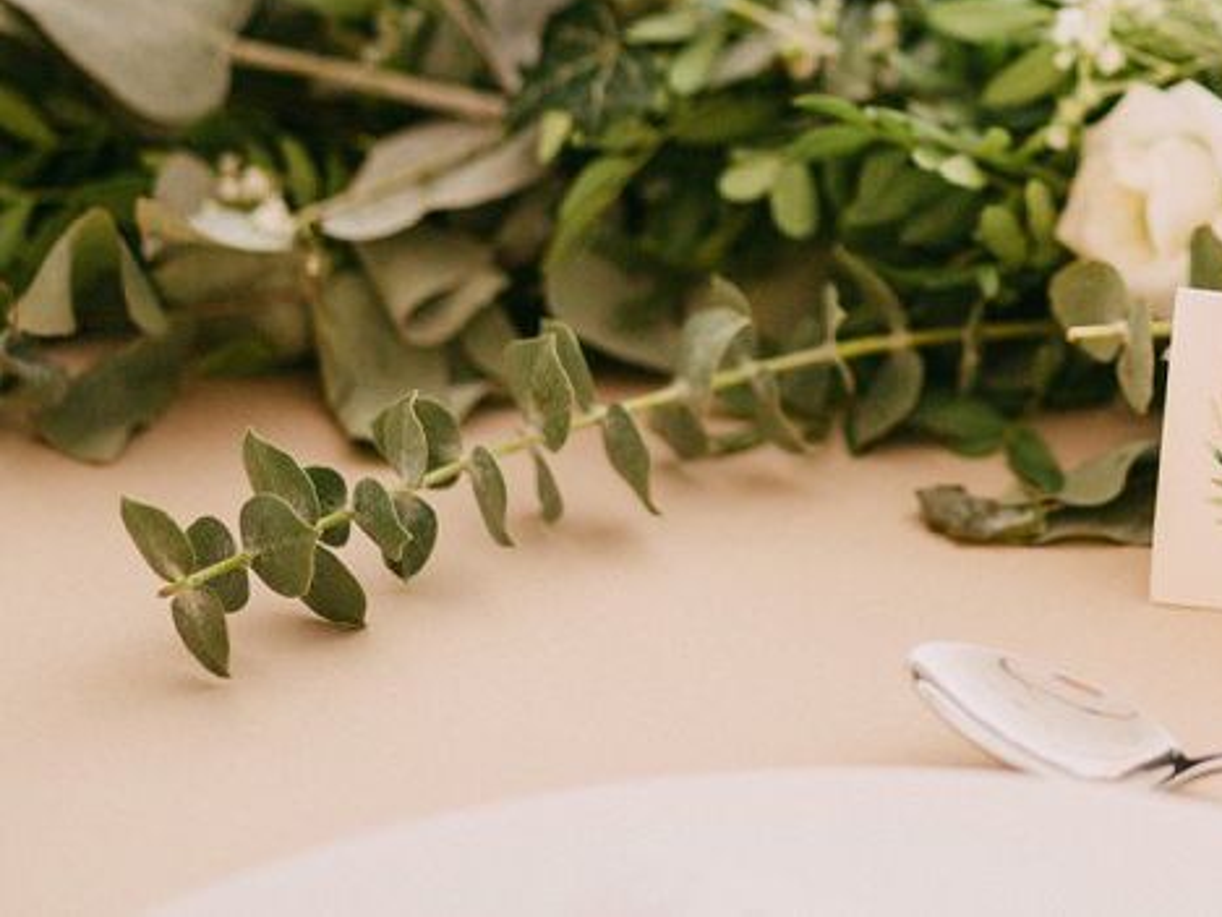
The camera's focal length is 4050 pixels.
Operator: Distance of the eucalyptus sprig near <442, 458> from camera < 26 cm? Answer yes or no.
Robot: no
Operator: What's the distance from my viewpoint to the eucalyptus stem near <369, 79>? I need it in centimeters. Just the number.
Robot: 69.7
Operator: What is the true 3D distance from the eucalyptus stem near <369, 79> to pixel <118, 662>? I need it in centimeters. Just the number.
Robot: 12.5
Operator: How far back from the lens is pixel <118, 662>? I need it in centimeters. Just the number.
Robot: 61.0
